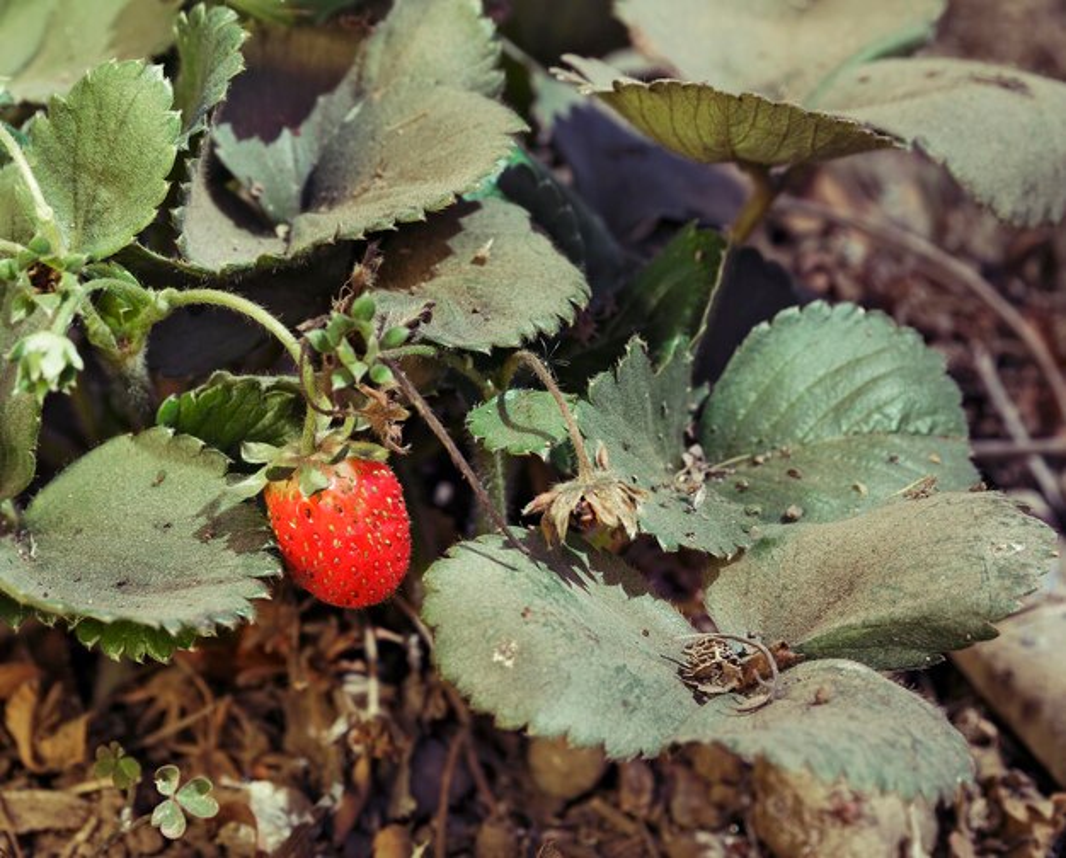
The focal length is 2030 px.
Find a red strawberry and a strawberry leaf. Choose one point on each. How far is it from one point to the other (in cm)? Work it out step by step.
Red strawberry: pixel (344, 533), depth: about 33.9 cm
Strawberry leaf: pixel (634, 688), depth: about 33.5 cm
Difference across the image: about 5.4 cm
Depth difference = 33.9 - 33.5 = 0.4 cm
Distance = sqrt(difference across the image^2 + depth difference^2) = sqrt(5.4^2 + 0.4^2) = 5.4 cm
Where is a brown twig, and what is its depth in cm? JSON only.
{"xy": [453, 453], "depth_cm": 33.9}
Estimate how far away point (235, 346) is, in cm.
39.8
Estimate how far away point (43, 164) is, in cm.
36.5
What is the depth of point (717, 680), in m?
0.35
